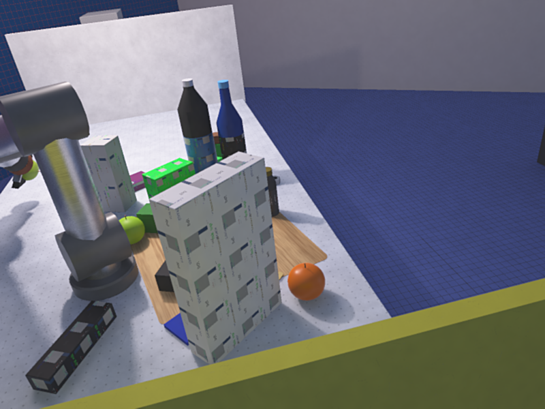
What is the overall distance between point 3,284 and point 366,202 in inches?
69.24

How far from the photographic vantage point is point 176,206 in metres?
0.57

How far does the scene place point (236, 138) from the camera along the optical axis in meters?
1.23

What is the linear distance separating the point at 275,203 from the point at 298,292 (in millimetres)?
345

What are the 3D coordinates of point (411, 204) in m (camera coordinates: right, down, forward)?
(0.730, -0.002, 2.256)

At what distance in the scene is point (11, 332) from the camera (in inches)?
32.96

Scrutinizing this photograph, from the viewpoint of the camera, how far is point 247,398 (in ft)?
0.99

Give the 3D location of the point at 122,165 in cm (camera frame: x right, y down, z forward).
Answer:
(-41.8, -10.9, 119.9)

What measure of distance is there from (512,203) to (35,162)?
83.04 inches

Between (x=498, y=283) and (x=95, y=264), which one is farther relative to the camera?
(x=498, y=283)

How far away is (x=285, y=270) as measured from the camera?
91.8 cm

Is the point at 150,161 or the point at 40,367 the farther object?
the point at 150,161

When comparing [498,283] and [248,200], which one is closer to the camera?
[248,200]

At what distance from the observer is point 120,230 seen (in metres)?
0.89

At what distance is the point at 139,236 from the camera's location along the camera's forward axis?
1.05 m

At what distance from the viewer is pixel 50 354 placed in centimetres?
72.9

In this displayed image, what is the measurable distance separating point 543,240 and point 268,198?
1.67 meters
